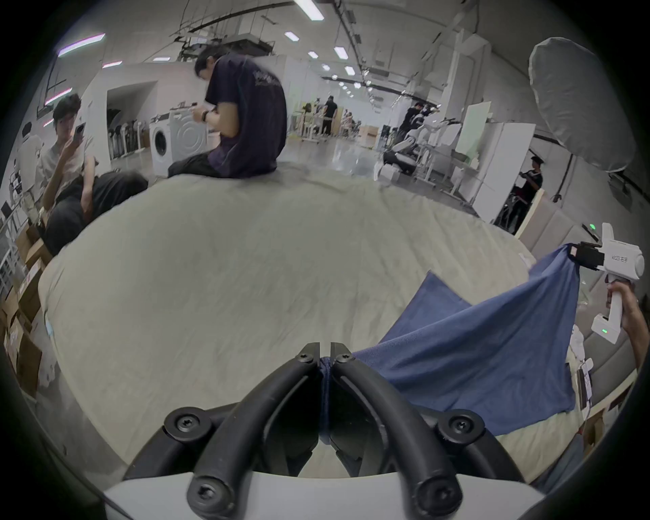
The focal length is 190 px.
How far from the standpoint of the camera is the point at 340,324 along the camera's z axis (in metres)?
0.273

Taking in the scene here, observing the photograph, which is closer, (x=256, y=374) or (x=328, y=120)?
(x=256, y=374)

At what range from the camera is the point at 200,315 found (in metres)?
0.238

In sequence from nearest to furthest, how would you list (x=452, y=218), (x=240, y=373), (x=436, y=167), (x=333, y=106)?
1. (x=240, y=373)
2. (x=452, y=218)
3. (x=436, y=167)
4. (x=333, y=106)

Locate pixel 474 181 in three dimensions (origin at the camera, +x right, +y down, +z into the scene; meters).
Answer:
(2.828, -1.493, 2.735)

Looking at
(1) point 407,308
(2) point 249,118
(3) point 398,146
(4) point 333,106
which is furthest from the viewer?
(4) point 333,106

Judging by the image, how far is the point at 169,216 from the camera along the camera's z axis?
40.8 centimetres

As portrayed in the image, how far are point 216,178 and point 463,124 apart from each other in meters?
4.949

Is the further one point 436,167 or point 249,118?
point 436,167

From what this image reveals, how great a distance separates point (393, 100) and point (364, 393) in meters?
7.144

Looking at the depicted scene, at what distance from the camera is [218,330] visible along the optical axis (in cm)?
22.9

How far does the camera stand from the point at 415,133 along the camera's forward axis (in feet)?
9.654

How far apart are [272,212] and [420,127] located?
12.981ft

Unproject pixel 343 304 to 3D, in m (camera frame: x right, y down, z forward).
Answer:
(0.029, 0.070, 0.301)

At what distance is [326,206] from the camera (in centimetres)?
55.6

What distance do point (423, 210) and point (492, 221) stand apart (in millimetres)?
2457

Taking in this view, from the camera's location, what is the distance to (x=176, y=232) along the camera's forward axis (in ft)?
1.195

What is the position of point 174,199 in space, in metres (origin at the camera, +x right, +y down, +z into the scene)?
(-0.492, -0.200, 0.483)

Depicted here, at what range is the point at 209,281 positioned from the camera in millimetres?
286

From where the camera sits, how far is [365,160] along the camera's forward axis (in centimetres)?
369.4

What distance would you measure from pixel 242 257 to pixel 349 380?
322 millimetres

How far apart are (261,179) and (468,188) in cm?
403.2

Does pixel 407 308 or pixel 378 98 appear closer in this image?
pixel 407 308
